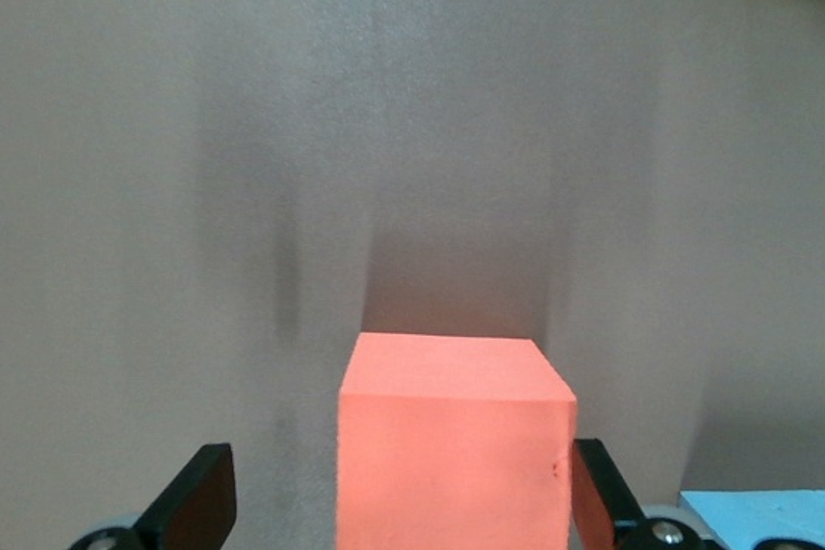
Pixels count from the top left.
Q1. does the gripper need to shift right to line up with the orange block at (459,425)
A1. Yes

